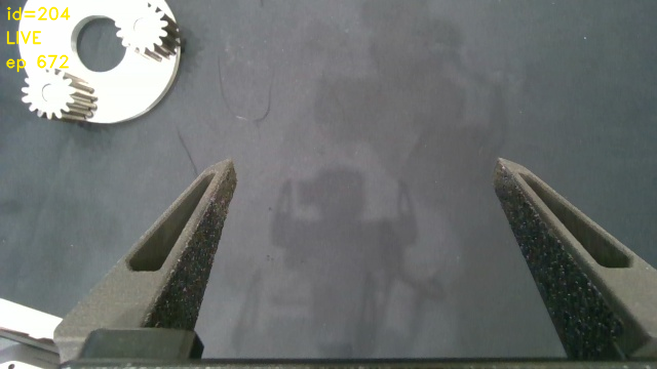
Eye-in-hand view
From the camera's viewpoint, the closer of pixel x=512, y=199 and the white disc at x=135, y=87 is pixel x=512, y=199.
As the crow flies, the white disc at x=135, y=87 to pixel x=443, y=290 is 337 millimetres.
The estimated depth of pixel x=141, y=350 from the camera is 60 millimetres.
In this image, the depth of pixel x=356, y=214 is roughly 309 millimetres.
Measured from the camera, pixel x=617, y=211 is 309 millimetres away.
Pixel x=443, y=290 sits 313 millimetres from the camera.
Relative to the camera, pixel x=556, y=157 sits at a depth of 307 millimetres.
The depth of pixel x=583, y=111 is 305 millimetres.
